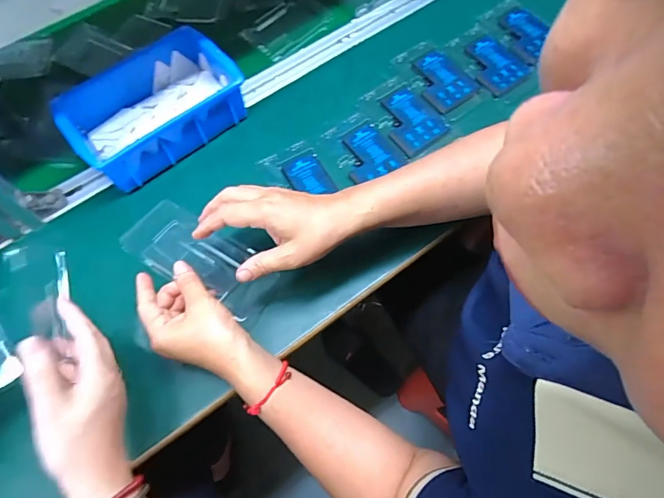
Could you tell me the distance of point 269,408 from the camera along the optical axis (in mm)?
397

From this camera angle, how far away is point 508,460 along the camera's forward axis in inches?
9.01

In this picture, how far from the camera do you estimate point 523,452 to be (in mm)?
219

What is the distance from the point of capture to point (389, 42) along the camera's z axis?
1.995 feet

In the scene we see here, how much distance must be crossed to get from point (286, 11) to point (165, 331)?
500 millimetres

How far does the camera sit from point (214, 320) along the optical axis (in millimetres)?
406

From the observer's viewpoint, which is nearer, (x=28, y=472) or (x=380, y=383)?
(x=28, y=472)

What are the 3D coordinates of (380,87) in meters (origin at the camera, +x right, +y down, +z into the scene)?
(0.064, -0.210, 0.572)

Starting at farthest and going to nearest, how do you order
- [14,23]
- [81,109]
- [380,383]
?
[380,383] → [81,109] → [14,23]

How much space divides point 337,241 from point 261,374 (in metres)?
0.140

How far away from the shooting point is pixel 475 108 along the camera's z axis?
1.825 feet

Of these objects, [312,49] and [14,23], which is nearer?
[14,23]

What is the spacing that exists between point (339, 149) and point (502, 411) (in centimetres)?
37.2

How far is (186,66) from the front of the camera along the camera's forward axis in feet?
1.943

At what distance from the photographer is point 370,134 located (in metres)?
0.548

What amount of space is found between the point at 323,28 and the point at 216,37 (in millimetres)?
153

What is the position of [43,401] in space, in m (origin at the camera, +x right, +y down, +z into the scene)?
(-0.213, 0.112, 0.325)

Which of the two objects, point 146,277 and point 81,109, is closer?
point 146,277

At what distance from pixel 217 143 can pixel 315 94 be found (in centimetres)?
14.4

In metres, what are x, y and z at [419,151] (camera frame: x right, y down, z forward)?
(0.107, -0.119, 0.537)

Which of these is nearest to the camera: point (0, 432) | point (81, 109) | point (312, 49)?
point (0, 432)

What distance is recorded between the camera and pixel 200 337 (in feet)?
1.305

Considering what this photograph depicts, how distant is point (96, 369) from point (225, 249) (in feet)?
0.596
